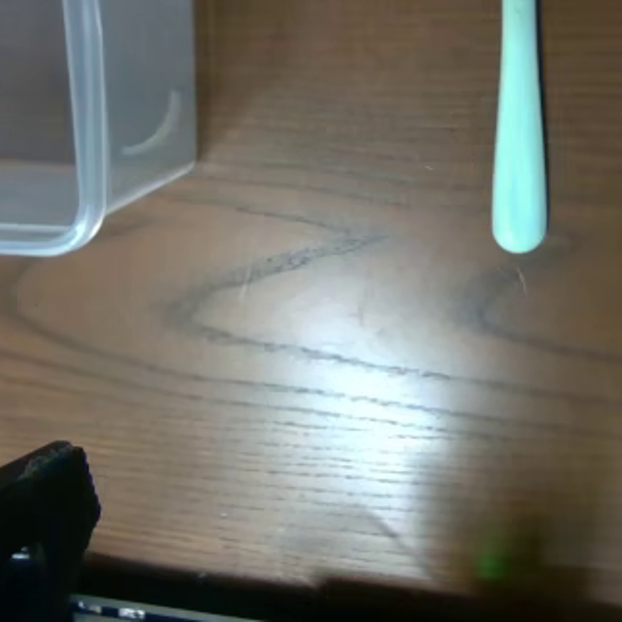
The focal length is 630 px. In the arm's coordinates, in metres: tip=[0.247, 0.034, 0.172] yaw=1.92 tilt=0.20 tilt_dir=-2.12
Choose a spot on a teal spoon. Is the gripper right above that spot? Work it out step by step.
Teal spoon: at (514, 228)
Where the gripper would land: (439, 238)
Error right in the image ≈ 0.031 m
Error up in the image ≈ 0.007 m
Image right, in the arm's axes = (cos(yaw), sin(yaw)) = (cos(1.92), sin(1.92)) = (-0.342, 0.940)
Image up, in the arm's axes = (-sin(yaw), cos(yaw)) = (-0.940, -0.342)
Move = error right × image right + error up × image up = 0.031 × (-0.342, 0.940) + 0.007 × (-0.940, -0.342) = (-0.017, 0.027) m
Goal = tip + move = (0.247, 0.034) + (-0.017, 0.027) = (0.230, 0.061) m
Distance to move = √((-0.017)² + 0.027²) = 0.032 m
Lined up (within 0.02 m)? 0.032 ≥ 0.02, so no
